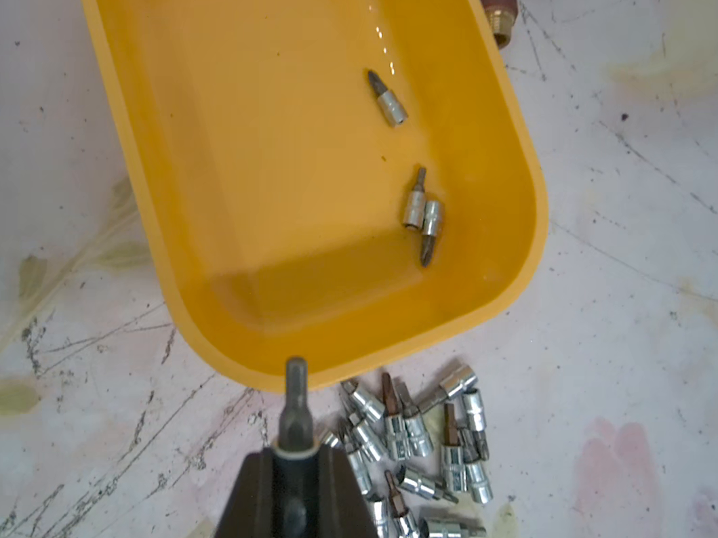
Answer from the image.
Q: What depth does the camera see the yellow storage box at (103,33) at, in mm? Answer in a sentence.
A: Seen from the camera, the yellow storage box at (103,33) lies at a depth of 154mm.
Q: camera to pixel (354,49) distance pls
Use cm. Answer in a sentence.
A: The camera is separated from pixel (354,49) by 25.2cm.
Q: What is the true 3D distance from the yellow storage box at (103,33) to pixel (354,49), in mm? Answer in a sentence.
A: Measured in 3D, the distance from the yellow storage box at (103,33) to pixel (354,49) is 139mm.
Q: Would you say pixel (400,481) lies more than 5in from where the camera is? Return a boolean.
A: true
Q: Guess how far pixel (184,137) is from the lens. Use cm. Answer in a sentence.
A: The estimated depth of pixel (184,137) from the camera is 22.1cm.
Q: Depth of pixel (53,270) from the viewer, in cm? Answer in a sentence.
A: Seen from the camera, pixel (53,270) lies at a depth of 20.3cm.
